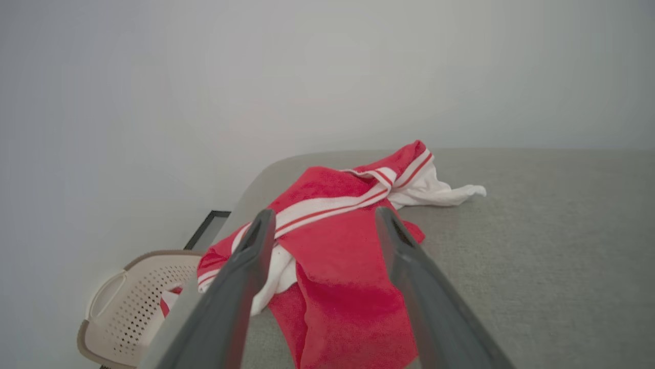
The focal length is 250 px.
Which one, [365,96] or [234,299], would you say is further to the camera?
[365,96]

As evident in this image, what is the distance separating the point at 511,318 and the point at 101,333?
788 millimetres

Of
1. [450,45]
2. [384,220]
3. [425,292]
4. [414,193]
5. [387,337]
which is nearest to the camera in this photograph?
[425,292]

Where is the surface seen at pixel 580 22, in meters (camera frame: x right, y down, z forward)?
(0.396, -0.241, 0.367)

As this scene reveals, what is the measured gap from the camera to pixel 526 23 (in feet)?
1.274

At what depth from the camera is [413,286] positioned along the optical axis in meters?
0.070

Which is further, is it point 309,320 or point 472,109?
point 472,109

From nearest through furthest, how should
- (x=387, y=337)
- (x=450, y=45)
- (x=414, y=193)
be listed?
(x=387, y=337), (x=414, y=193), (x=450, y=45)

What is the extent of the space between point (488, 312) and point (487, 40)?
429 mm

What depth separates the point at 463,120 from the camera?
0.519m

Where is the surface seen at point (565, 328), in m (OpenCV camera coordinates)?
(0.178, 0.113, 0.176)

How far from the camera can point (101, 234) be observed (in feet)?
1.894

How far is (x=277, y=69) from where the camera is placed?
0.539 metres

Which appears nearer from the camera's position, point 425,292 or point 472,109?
point 425,292

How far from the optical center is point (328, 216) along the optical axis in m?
0.242

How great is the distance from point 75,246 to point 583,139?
1080mm

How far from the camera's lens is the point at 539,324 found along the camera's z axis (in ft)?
0.600

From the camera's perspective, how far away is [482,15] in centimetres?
39.9

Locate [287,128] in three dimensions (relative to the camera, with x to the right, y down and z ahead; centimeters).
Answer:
(-9.7, -12.0, 63.4)

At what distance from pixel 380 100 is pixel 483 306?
0.429 metres

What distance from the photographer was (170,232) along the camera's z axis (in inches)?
29.81

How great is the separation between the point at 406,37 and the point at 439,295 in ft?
1.591
